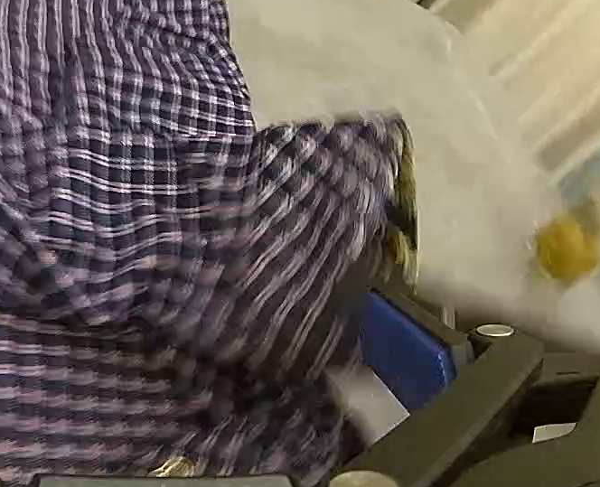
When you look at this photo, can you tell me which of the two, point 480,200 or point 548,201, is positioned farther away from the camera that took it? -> point 548,201
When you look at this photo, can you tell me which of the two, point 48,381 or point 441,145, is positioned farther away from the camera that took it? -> point 441,145
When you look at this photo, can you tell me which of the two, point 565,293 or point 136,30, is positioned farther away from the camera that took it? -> point 565,293
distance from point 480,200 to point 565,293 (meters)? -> 0.158 metres
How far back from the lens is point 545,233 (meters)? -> 0.697 metres
